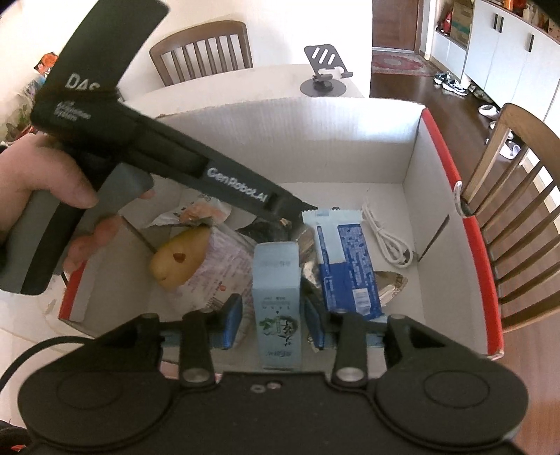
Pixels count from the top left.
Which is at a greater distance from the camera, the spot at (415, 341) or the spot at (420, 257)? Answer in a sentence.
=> The spot at (420, 257) is more distant.
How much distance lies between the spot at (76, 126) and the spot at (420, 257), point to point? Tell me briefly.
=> Approximately 26.4 centimetres.
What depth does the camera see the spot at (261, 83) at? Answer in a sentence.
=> It's about 44.3 centimetres away.
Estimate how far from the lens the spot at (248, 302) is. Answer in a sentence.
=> It's 19.7 centimetres away.
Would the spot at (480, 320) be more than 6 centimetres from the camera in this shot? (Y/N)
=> Y
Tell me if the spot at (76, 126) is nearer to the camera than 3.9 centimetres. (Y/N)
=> N
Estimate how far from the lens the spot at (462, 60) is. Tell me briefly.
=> Approximately 142.5 centimetres.
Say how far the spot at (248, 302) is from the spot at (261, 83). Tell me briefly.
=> Estimated: 43.0 centimetres.
